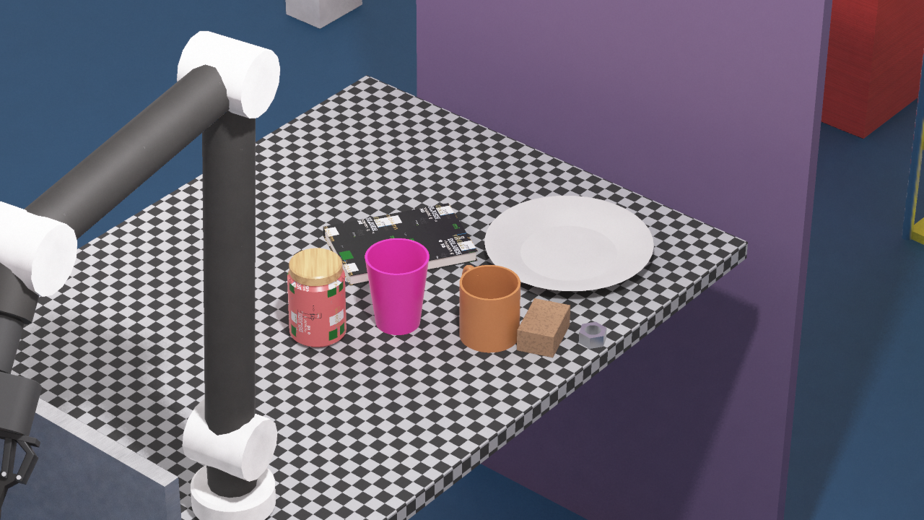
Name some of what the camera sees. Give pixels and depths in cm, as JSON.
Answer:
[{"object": "cup", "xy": [397, 284], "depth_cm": 337.4}, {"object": "jar", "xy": [316, 297], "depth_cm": 335.9}]

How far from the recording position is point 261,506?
122.58 inches

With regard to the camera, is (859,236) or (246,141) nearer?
(246,141)

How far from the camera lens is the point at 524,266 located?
3549mm

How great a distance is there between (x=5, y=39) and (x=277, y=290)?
2211 mm

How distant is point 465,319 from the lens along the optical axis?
3391mm

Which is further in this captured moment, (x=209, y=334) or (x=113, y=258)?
(x=113, y=258)

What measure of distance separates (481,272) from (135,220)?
52.6cm

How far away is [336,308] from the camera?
3.381 metres

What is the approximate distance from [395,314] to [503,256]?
0.216 metres

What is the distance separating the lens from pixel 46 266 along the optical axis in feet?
8.698

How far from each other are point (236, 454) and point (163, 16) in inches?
106.46

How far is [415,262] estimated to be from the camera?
3.434 m

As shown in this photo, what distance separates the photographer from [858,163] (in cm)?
516.9

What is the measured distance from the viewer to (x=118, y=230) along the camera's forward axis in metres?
3.627

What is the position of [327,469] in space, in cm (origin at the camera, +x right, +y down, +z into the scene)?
(-16.2, 25.1, 321.1)

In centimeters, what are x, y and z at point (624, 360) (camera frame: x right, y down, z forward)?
(24.8, 15.2, 407.1)

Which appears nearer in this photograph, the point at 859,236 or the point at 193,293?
the point at 193,293
